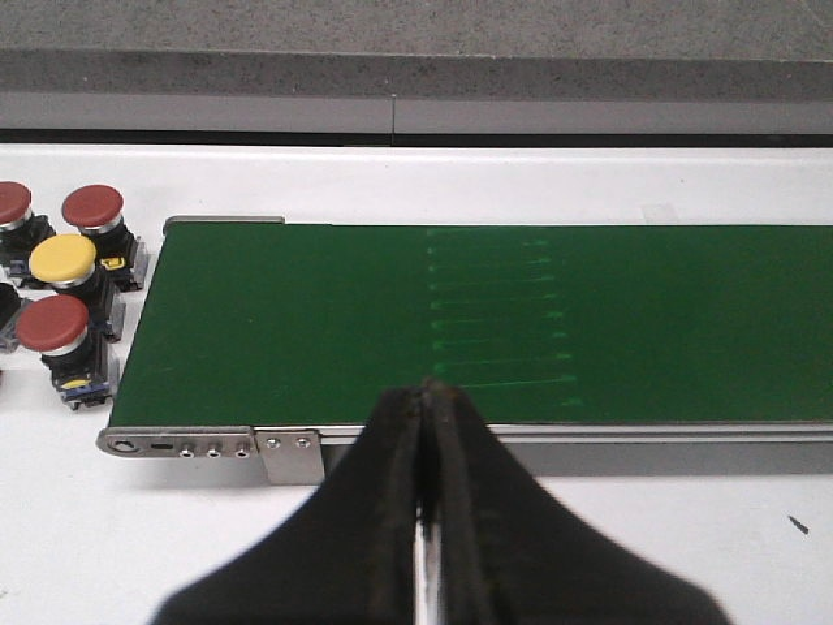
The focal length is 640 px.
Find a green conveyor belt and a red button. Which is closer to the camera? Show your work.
Green conveyor belt: pixel (276, 324), depth ≈ 37.7 cm
Red button: pixel (91, 207), depth ≈ 42.2 cm
Comparison: 37.7 < 42.2
Closer to the camera: green conveyor belt
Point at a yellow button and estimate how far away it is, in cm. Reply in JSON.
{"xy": [61, 259], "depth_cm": 39.3}
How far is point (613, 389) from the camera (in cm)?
35.6
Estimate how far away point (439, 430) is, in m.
0.098
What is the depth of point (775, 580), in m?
0.361
